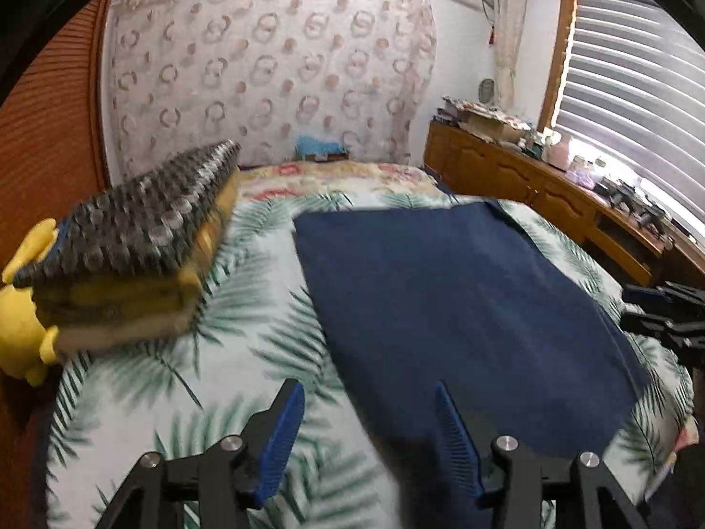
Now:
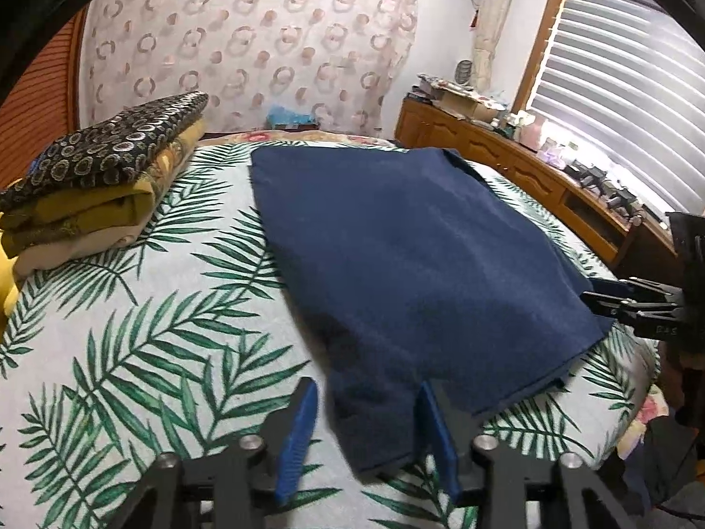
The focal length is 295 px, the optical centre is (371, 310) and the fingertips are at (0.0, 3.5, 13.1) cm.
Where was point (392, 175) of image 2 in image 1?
[440, 241]
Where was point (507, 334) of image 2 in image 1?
[550, 423]
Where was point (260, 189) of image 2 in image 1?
[308, 265]
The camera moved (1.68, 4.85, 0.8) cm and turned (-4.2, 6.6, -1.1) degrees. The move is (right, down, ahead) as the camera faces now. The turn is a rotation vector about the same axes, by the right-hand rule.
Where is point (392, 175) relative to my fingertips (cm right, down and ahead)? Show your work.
Same point in image 1: (440, 241)
Lens distortion: too large to triangulate
Depth ≈ 26.2 cm
Right of the camera ≈ 2.0 cm
Down from the camera ≈ -13.0 cm
Offset = (right, down, depth) − fingertips = (2.0, -13.0, 26.2) − (0.0, 3.5, 13.1) = (2.0, -16.5, 13.1) cm
Would the fingertips close on that exact spot? no
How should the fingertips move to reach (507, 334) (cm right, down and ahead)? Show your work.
Same point in image 1: (550, 423)
Lens distortion: too large to triangulate
Depth ≈ 15.2 cm
Right of the camera ≈ 7.6 cm
Down from the camera ≈ 1.4 cm
Offset = (right, down, depth) − fingertips = (7.6, 1.4, 15.2) − (0.0, 3.5, 13.1) = (7.6, -2.1, 2.1) cm
Would the fingertips close on that exact spot? no
